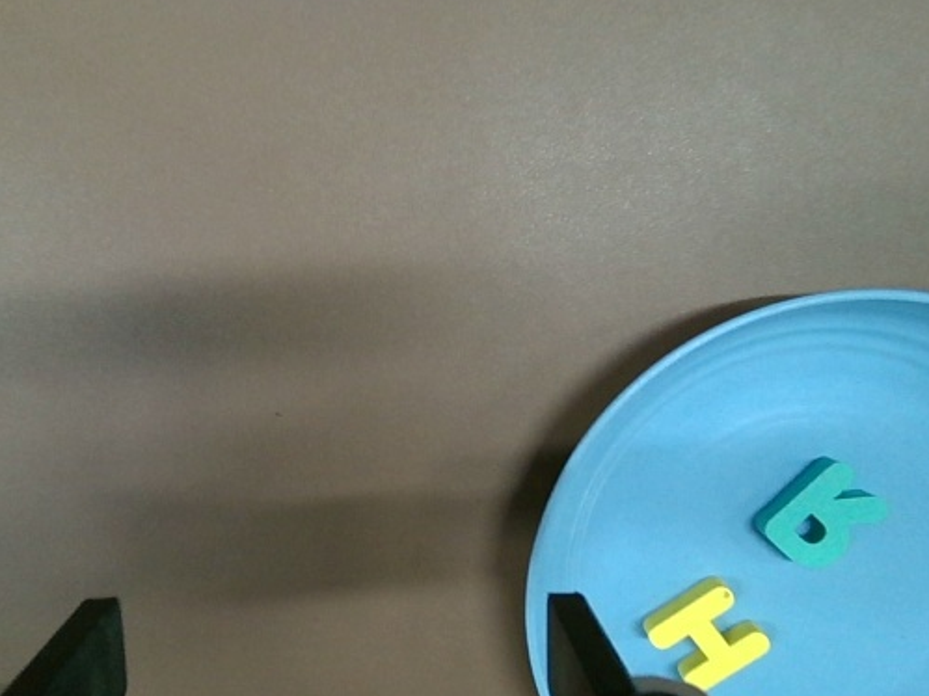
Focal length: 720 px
how far in front of the tool tip is the blue plate at (713,451), along the approach
(Unit: cm) Answer in a sentence.

To be level with the blue plate at (713,451), the gripper must still advance 7.3 centimetres.

How far do the fingertips need to slide left or right to match up with the blue plate at (713,451), in cm? Answer in a sentence.

For the fingers to line up with the blue plate at (713,451), the hand should shift 12.0 centimetres to the right.

